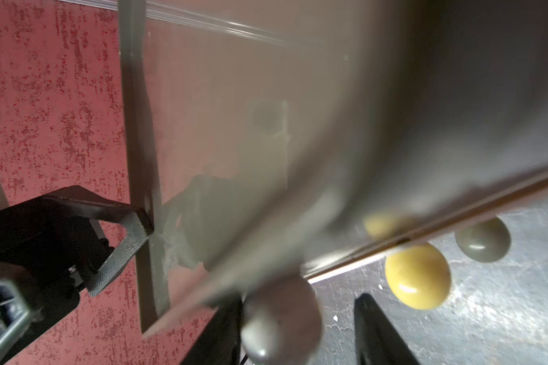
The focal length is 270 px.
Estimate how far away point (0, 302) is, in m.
0.10
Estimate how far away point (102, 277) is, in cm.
16.6
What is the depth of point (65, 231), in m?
0.17
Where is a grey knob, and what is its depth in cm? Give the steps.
Position in the image: (280, 329)
Endpoints: (243, 347), (320, 311)
Size in pixels = √((320 − 243)² + (347 − 311)²) = 85 px
Real size ≈ 2.6 cm
Depth = focal length × real size / size in pixels = 270 × 2.6 / 85 = 8.3 cm
